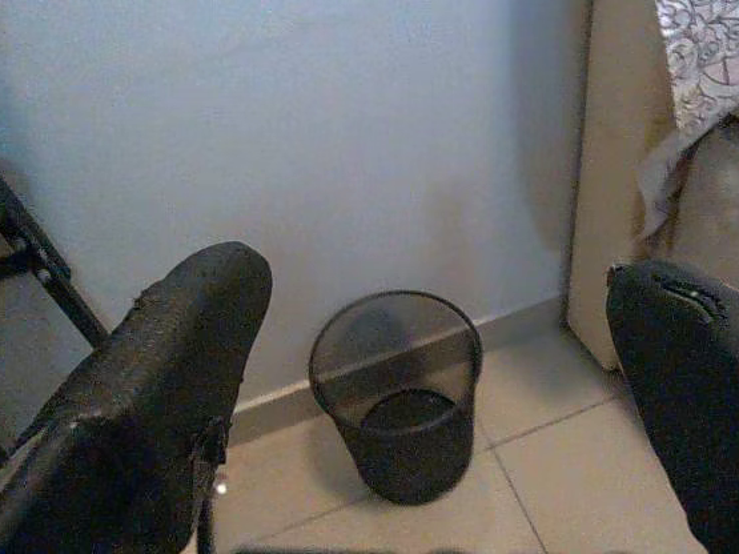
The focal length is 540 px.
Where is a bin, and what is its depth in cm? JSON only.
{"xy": [397, 396], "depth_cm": 94.6}
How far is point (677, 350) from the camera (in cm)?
7.8
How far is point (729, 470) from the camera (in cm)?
6.7
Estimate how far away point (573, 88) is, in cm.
76.8
